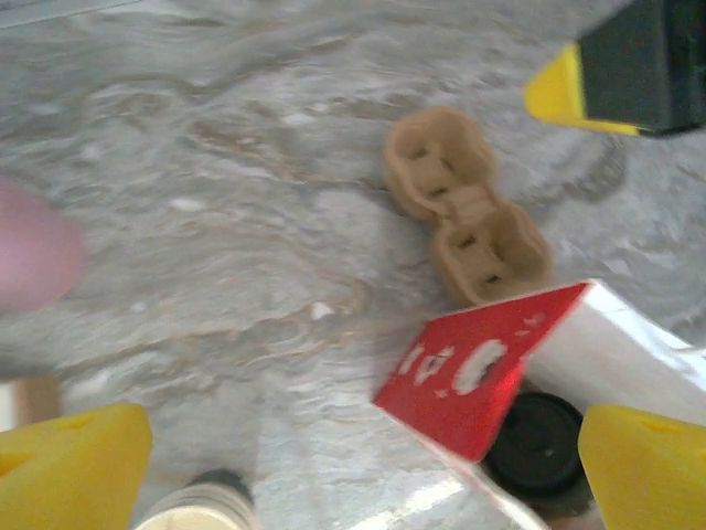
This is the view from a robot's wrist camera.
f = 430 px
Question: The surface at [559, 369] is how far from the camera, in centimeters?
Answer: 34.4 centimeters

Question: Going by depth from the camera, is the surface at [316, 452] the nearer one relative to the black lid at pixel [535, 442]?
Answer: No

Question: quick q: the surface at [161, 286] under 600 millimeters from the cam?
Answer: Yes

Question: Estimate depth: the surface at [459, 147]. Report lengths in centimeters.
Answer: 45.8 centimeters

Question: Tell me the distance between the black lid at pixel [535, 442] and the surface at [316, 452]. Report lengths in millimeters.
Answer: 203 millimeters

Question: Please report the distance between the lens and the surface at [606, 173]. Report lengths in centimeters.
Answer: 54.9 centimeters

